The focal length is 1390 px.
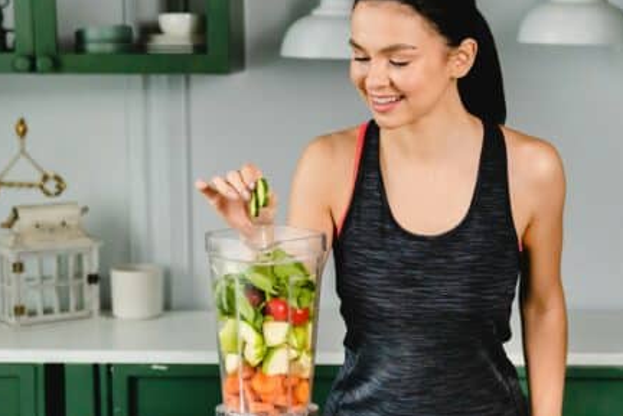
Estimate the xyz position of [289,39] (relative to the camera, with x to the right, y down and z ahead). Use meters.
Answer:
(-0.06, -0.44, 3.69)

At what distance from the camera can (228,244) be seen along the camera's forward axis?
1.91m

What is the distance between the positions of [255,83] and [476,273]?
1.74 m

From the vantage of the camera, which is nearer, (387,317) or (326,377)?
(387,317)

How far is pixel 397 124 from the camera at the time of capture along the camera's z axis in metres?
2.26

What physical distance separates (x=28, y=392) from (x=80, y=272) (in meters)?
0.50

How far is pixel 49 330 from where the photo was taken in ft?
12.6

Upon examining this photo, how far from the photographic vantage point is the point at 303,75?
4.05 meters

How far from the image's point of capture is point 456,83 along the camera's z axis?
2.53m

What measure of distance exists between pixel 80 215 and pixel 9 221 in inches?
7.7

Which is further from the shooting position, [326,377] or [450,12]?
[326,377]

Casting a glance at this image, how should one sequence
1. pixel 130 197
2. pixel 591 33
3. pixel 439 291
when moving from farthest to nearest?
pixel 130 197 → pixel 591 33 → pixel 439 291

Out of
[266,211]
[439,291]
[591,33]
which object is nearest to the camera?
[266,211]

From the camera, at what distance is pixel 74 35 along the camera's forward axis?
402 centimetres

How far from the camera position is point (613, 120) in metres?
4.01

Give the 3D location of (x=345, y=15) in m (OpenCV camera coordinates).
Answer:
(0.09, -0.50, 3.60)

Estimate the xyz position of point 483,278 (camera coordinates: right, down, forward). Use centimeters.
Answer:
(31, 12, 246)

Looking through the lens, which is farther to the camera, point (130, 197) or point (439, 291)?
point (130, 197)

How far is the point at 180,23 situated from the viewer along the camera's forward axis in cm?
379

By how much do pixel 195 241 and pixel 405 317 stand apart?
5.70 ft

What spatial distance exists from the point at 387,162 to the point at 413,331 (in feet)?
1.02

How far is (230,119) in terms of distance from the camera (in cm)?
408

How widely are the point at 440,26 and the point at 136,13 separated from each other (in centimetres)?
190
